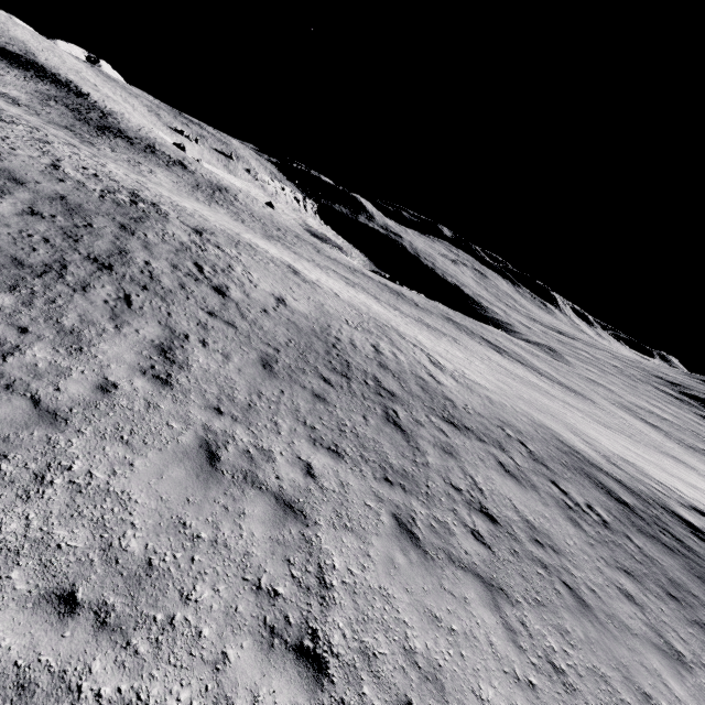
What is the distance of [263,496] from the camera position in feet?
20.0

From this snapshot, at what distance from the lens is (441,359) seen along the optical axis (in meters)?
21.1

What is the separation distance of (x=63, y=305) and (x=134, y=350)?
2145 mm

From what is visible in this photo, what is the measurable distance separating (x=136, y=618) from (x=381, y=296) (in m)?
43.3

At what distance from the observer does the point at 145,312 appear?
9.71 m

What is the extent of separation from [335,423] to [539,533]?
5866 millimetres

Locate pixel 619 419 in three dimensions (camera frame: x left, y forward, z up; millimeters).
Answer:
(-33888, 44719, -8455)

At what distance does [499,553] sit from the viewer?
7590 millimetres

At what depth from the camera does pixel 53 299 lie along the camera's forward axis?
27.5 feet

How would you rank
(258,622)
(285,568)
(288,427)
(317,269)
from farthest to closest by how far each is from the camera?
(317,269), (288,427), (285,568), (258,622)

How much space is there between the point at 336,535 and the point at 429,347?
18.1 metres

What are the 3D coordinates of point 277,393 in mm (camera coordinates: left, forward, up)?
(1963, 9172, -1075)

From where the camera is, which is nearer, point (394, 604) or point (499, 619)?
point (394, 604)

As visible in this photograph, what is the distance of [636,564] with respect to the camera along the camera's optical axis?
31.8 feet

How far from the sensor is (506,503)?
31.1ft

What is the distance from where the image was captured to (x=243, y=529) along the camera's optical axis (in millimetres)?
5379

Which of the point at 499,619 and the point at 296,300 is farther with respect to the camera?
the point at 296,300

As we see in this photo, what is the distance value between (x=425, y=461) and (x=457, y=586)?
3508 millimetres

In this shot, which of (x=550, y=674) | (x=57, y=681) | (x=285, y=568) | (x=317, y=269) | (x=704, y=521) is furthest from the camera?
(x=317, y=269)

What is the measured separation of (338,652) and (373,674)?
50cm

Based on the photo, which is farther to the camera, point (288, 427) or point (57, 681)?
point (288, 427)

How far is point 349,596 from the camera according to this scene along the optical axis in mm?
5188

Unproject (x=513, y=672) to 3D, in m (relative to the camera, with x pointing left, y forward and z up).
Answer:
(-2.42, 5.30, -4.81)
